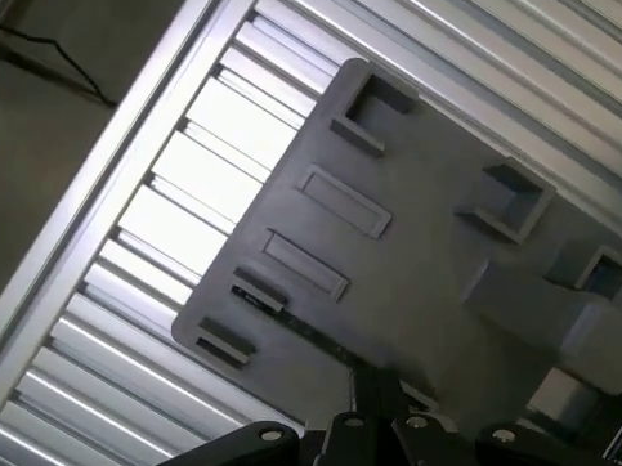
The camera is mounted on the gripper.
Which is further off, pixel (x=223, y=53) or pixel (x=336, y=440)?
pixel (x=223, y=53)

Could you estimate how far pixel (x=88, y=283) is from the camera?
32.4 centimetres

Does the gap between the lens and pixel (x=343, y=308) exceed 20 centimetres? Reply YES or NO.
YES

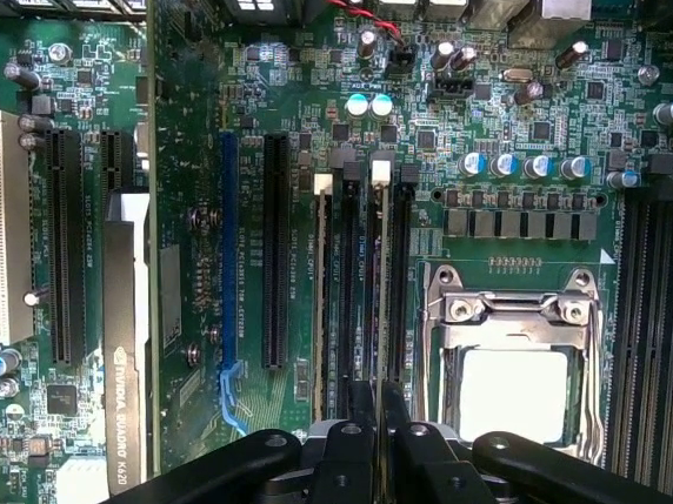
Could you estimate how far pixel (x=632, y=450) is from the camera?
19.2 centimetres

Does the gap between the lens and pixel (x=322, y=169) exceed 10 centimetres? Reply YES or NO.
YES

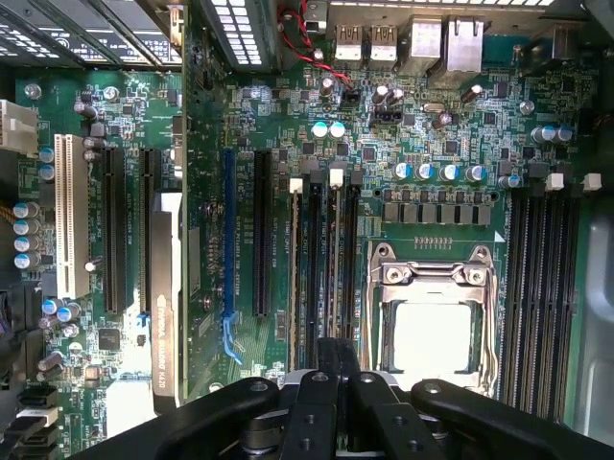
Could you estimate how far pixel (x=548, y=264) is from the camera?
21.2 centimetres

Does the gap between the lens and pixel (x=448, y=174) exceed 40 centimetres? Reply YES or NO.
NO

